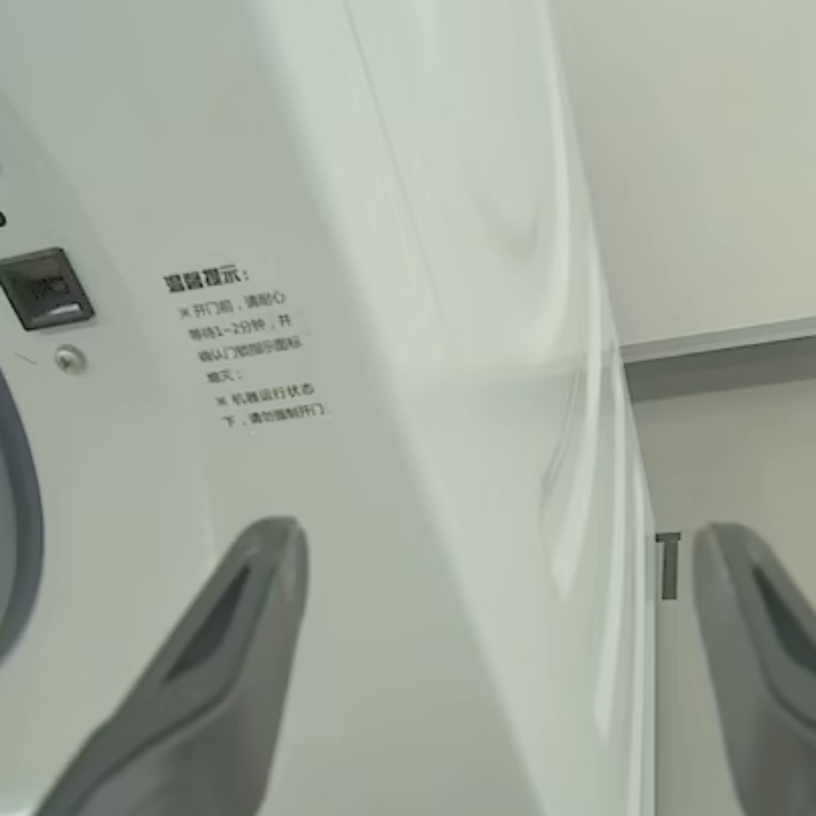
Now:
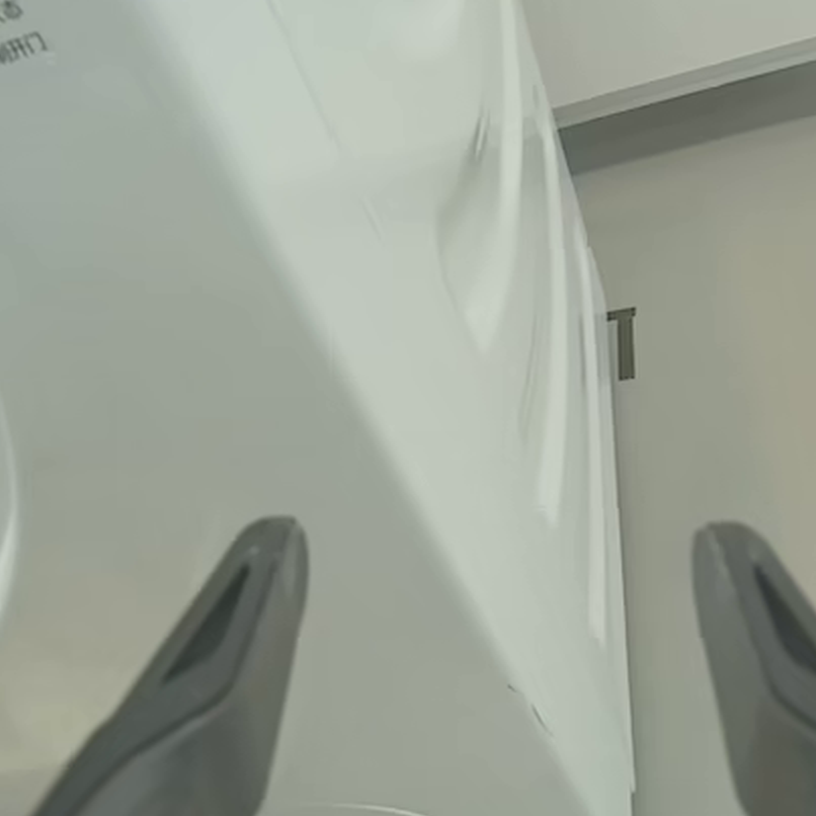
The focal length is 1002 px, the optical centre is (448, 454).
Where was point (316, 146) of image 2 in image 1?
[475, 462]
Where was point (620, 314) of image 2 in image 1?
[667, 537]
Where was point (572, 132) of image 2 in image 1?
[637, 368]
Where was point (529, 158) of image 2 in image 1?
[604, 417]
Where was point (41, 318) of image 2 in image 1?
hidden
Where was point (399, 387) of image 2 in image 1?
[511, 641]
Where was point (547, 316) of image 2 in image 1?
[610, 552]
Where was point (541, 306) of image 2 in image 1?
[606, 545]
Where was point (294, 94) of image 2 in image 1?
[467, 428]
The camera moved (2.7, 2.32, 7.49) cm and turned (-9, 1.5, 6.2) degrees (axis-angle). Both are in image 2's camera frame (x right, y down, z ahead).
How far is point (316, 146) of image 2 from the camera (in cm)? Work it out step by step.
Match in image 1: (475, 462)
Lens distortion: small
With the camera's turn undone = (475, 462) rotated by (9, -1.5, -6.2) degrees = (441, 302)
Disparity in y = 302 - 146 = 156 px
Pixels from centre = 302 - 454 = -152 px
Depth = (focal length × move down - pixels from centre × move ahead) / disparity = (1002 × 2.32 - (-152) × 7.49) / 156 = (2324.64 - (-1138.48)) / 156 = 3463.12 / 156 = 22.2 cm
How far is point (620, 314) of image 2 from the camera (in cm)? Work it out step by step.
Match in image 1: (667, 537)
Lens distortion: small
With the camera's turn undone = (667, 537) rotated by (9, -1.5, -6.2) degrees = (639, 357)
Disparity in y = 357 - 314 = 43 px
Pixels from centre = 357 - 454 = -97 px
Depth = (focal length × move down - pixels from centre × move ahead) / disparity = (1002 × 2.32 - (-97) × 7.49) / 43 = (2324.64 - (-726.53)) / 43 = 3051.17 / 43 = 71.0 cm
